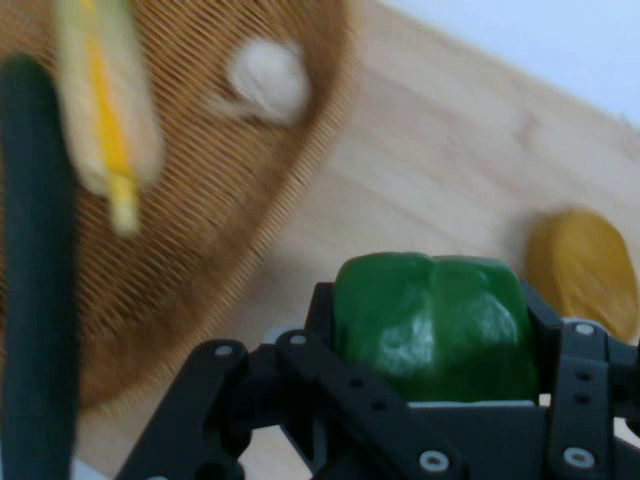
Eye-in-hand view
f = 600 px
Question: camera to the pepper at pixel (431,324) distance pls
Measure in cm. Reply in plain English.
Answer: In this image, the depth of the pepper at pixel (431,324) is roughly 15.4 centimeters.

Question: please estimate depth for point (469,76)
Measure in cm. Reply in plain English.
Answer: The range from the camera to point (469,76) is 41.0 centimeters.

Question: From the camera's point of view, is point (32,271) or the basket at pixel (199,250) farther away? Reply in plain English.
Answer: Of the two, the basket at pixel (199,250) and point (32,271), the farther is the basket at pixel (199,250).

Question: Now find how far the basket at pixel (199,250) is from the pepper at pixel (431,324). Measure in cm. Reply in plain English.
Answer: From the pepper at pixel (431,324) to the basket at pixel (199,250) it is 25.9 centimeters.

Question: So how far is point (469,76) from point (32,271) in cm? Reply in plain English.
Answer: The estimated distance from point (32,271) to point (469,76) is 29.8 centimeters.

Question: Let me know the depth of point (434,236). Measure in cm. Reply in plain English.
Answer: Relative to the camera, point (434,236) sits at a depth of 38.8 centimeters.

